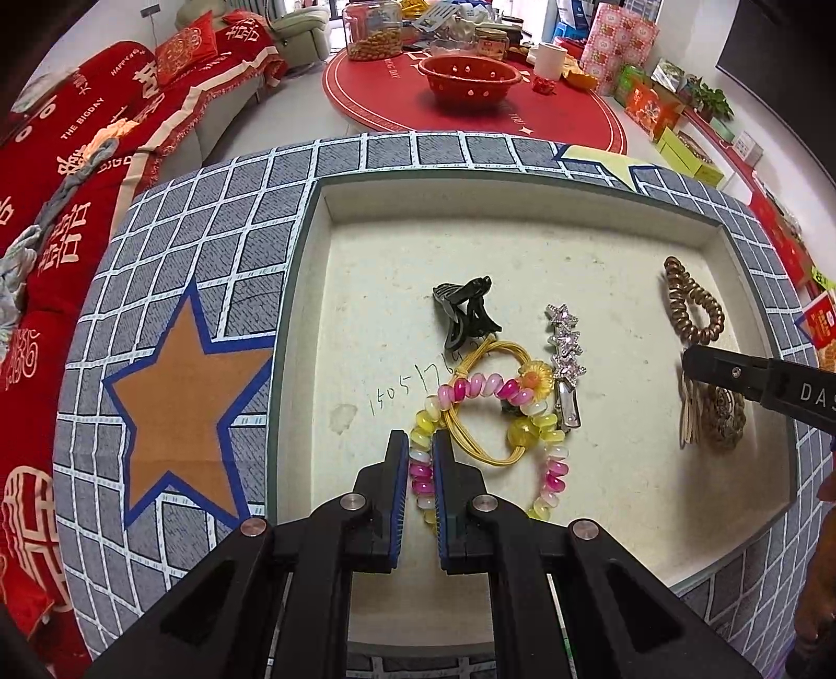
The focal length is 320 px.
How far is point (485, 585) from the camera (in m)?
0.108
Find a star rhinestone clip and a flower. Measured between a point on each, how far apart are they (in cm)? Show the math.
Star rhinestone clip: pixel (567, 371), depth ≈ 13.3 cm
Flower: pixel (535, 375), depth ≈ 13.0 cm
Gap across the image ≈ 1.7 cm
Depth gap = 13.3 − 13.0 = 0.3 cm
Total distance = √(gap across the image² + depth gap²) = √(1.7² + 0.3²) = 1.7 cm
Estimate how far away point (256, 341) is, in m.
0.150
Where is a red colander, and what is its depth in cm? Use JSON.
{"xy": [463, 81], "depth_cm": 36.0}
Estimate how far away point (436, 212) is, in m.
0.168
